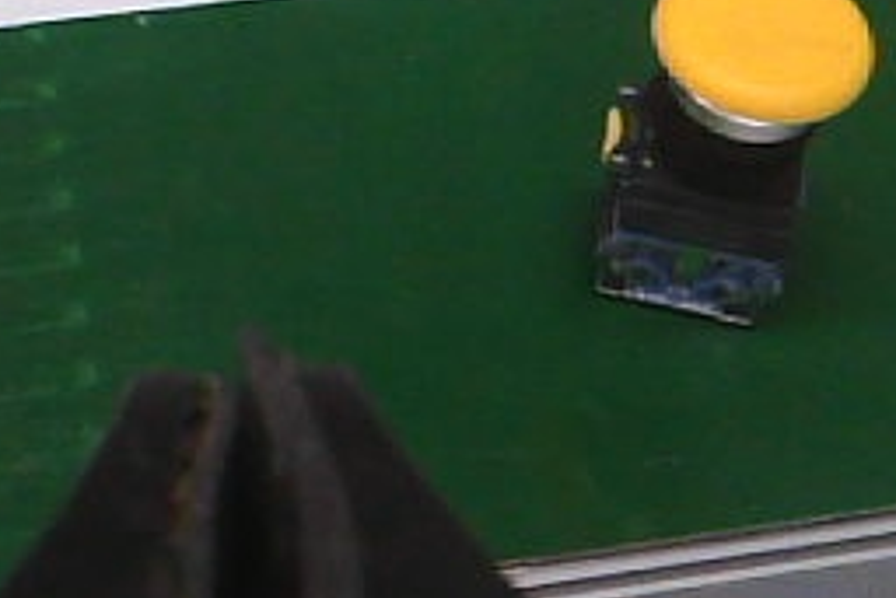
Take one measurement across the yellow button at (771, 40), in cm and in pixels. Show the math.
Actual size: about 3.9 cm
Opposite edges: (656, 40), (873, 40)
Size in pixels = 873 - 656 = 217 px
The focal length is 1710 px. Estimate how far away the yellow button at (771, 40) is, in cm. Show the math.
Depth = focal length * actual size / size in pixels = 1710 * 3.9 / 217 = 30.7 cm
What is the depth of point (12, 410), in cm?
33.9
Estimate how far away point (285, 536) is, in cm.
10.0
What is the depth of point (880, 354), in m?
0.351
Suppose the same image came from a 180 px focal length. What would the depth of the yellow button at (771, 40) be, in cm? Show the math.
Depth = focal length * actual size / size in pixels = 180 * 3.9 / 217 = 3.2 cm
